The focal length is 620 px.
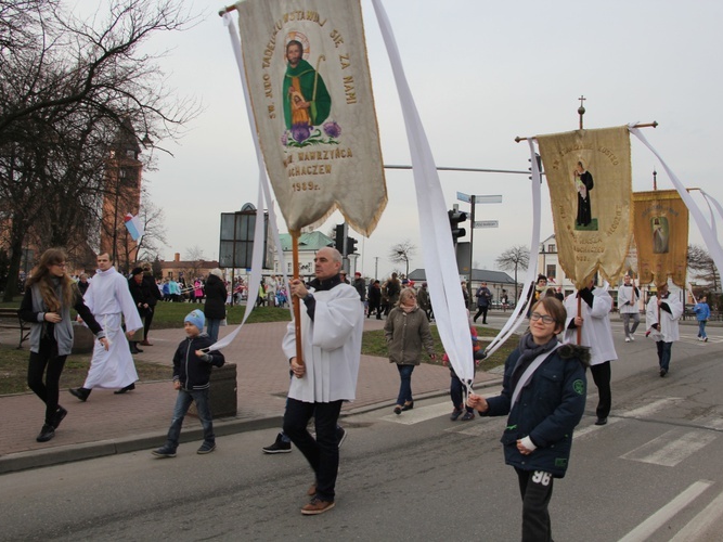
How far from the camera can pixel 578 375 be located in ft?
10.8

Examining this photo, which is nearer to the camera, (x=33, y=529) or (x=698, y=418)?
(x=33, y=529)

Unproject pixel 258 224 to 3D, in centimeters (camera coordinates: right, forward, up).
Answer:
(-89, 544, 40)

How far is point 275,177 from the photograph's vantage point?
16.9 ft

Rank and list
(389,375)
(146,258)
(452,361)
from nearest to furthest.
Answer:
(452,361) < (389,375) < (146,258)

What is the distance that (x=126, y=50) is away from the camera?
16.5 m

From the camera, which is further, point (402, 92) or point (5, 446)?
point (5, 446)

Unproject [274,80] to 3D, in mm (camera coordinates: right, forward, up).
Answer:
(-699, 5052, 1538)

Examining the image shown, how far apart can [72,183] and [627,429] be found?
1401 centimetres

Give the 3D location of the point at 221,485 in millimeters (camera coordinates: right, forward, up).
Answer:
(-1174, 5268, -1800)

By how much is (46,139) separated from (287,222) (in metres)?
12.1

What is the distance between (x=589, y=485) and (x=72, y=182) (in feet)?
47.8

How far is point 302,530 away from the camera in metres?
4.28

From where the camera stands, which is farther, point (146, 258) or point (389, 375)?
point (146, 258)

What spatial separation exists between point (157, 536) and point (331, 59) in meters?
3.63

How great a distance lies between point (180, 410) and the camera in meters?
6.10

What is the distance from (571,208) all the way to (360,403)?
13.4 ft

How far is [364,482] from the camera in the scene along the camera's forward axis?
17.6 ft

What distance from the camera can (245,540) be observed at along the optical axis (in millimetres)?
4108

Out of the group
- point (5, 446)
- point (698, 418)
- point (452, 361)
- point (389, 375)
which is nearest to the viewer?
point (452, 361)

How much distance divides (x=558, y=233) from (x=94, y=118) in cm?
1225

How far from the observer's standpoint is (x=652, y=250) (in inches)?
416

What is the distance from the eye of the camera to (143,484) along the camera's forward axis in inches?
207
